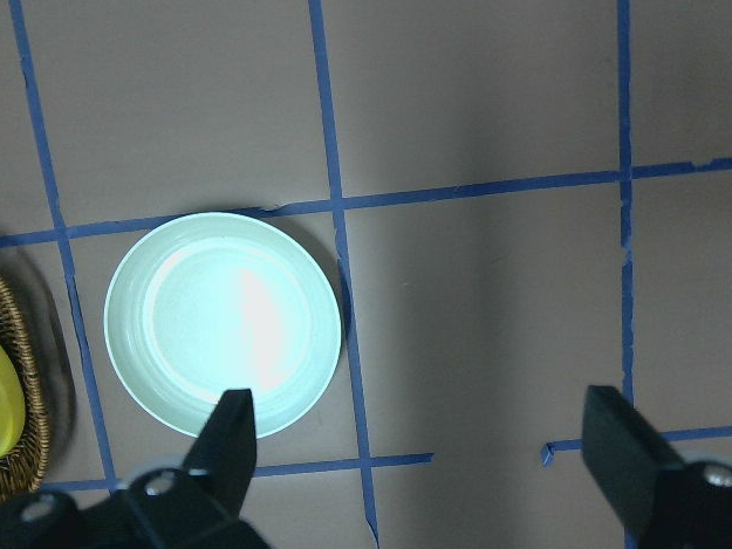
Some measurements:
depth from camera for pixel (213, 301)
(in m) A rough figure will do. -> ~0.47 m
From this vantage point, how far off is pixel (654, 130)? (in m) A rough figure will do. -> ~0.44 m
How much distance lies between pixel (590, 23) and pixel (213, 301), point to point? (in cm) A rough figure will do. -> ~38 cm
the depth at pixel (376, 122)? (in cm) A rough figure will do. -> ~44 cm
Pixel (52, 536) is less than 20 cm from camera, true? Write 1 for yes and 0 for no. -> 1
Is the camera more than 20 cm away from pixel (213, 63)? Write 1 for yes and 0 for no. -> 1
